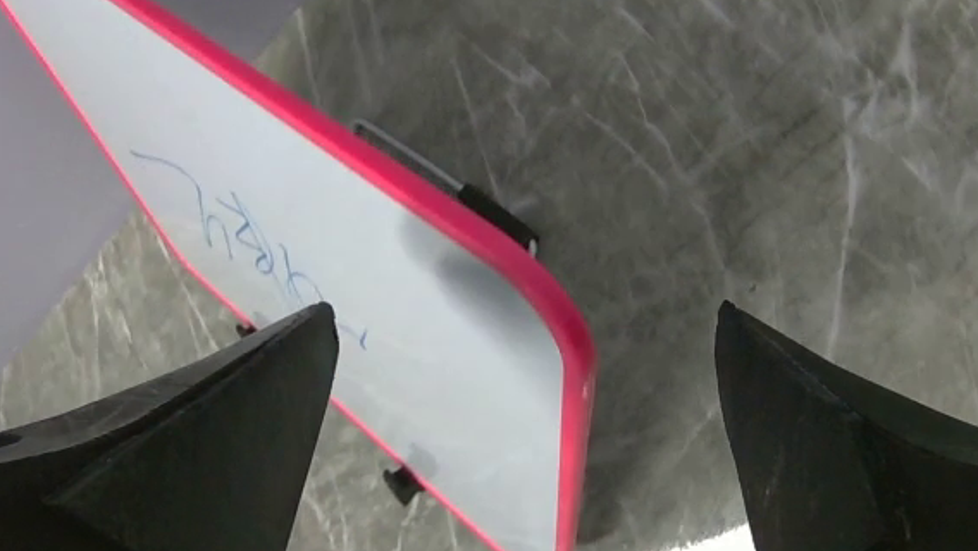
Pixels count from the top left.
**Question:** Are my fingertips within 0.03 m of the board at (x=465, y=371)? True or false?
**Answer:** False

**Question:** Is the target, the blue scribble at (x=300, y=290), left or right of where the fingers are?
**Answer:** Left

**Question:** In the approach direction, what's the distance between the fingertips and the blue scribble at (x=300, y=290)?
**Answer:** Around 79 mm

